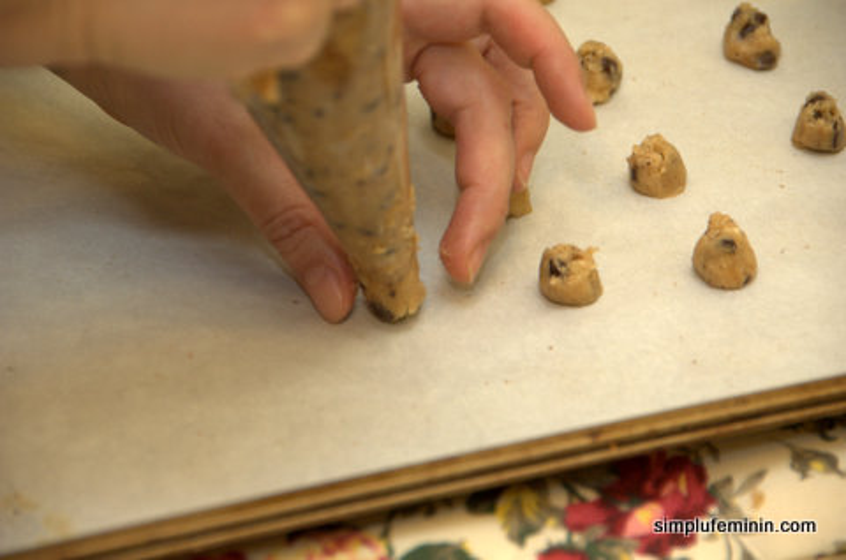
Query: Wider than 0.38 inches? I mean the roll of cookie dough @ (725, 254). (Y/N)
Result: Y
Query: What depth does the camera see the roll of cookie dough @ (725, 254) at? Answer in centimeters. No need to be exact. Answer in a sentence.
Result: Along the camera's viewing axis, the roll of cookie dough @ (725, 254) is 47 centimeters out.
